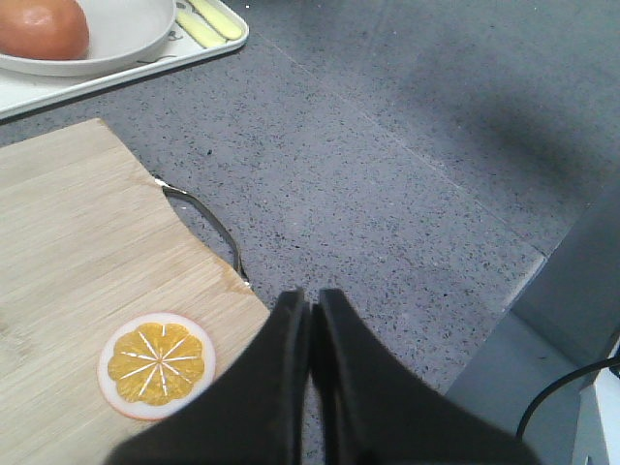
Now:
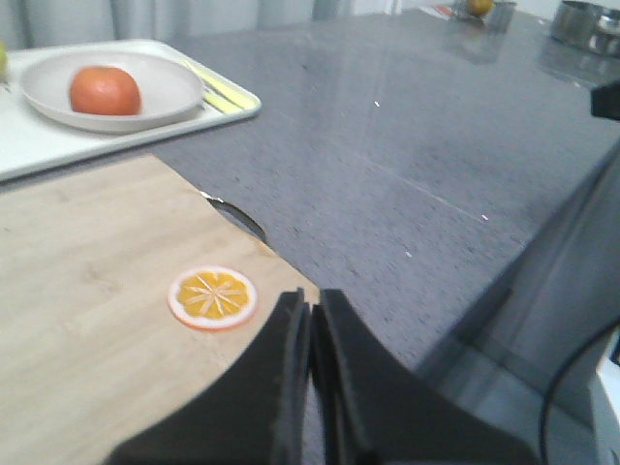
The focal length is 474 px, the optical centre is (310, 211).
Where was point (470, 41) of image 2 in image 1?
out of view
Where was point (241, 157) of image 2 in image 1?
[217, 116]
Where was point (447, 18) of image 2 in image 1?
out of view
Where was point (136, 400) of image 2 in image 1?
out of view
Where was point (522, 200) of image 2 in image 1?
[555, 189]
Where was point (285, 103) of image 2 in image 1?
[280, 28]
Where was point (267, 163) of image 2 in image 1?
[250, 126]
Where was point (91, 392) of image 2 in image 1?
out of view
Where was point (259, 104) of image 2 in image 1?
[245, 31]
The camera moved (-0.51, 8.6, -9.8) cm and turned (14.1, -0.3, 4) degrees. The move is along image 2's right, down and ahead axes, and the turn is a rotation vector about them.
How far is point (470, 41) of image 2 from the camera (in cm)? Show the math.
In image 1: out of view, so can't triangulate
Depth by eye ~ 113.8 cm
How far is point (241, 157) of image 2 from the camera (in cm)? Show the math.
In image 1: (217, 116)
Lens distortion: small
Corrected for the turn = (217, 116) rotated by (-14.1, 0.3, -4) degrees = (219, 240)
Disparity in y = 240 - 157 = 83 px
Pixels from centre = 240 - 211 = 29 px
Depth = (focal length * move down - pixels from centre * move ahead) / disparity = (474 * 8.6 - 29 * (-9.8)) / 83 = (4076.4 - (-284.2)) / 83 = 4360.6 / 83 = 52.5 cm
